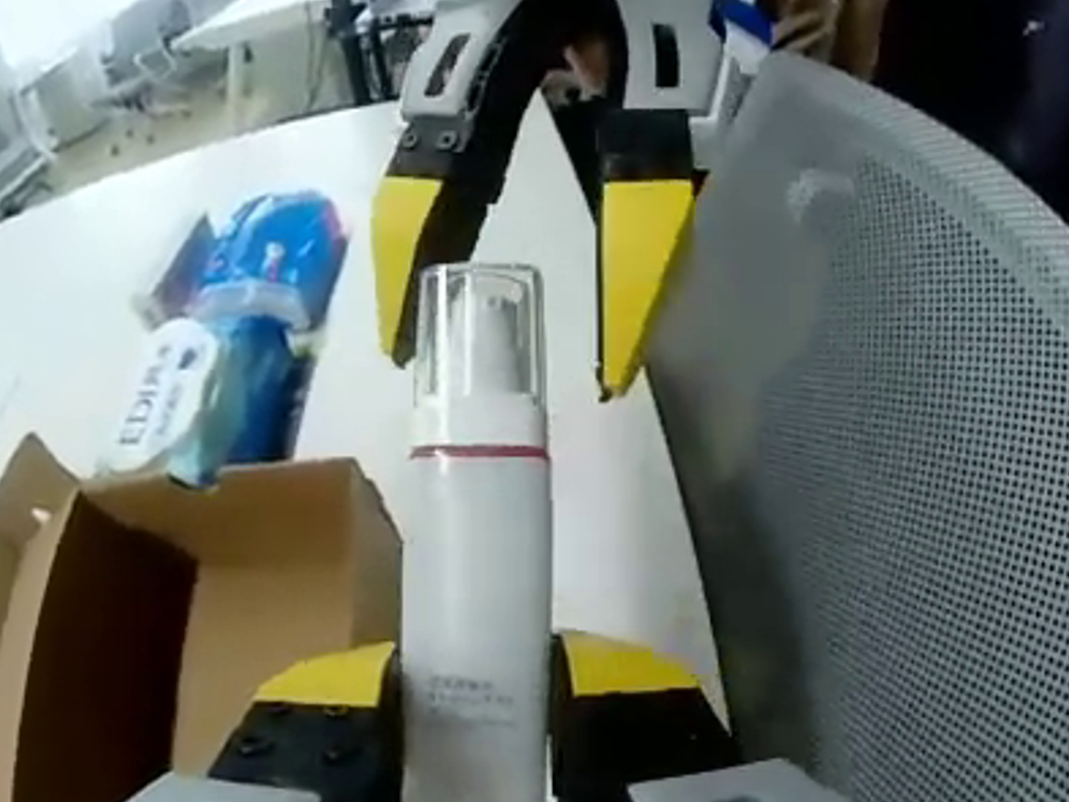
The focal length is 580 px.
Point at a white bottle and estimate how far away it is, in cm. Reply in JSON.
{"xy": [474, 629], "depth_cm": 9.9}
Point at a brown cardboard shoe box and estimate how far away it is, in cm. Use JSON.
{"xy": [123, 604], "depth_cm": 24.6}
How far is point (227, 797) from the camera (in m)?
0.058
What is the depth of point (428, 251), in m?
0.141
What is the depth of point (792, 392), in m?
0.239
